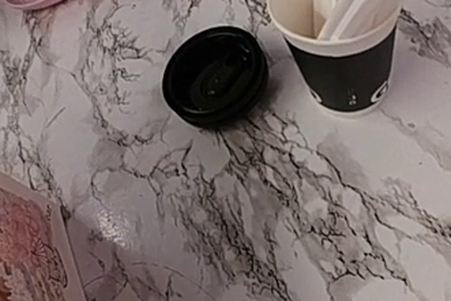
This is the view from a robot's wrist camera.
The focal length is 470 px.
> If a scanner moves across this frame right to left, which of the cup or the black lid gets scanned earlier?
the cup
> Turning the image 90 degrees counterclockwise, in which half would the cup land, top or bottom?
top
